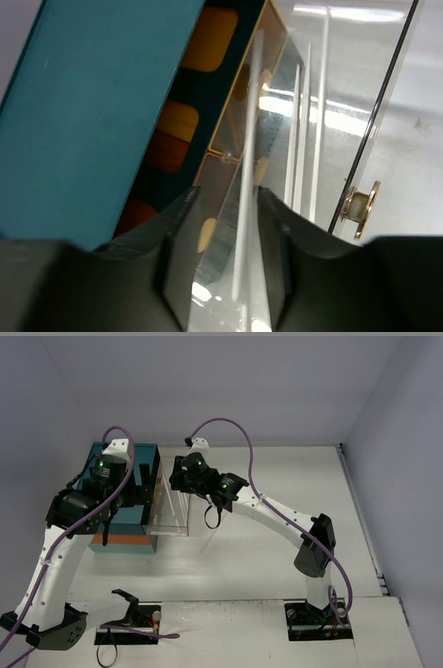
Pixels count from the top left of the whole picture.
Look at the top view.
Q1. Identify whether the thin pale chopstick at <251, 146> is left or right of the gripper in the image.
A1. Right

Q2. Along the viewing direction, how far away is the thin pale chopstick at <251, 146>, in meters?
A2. About 0.358 m

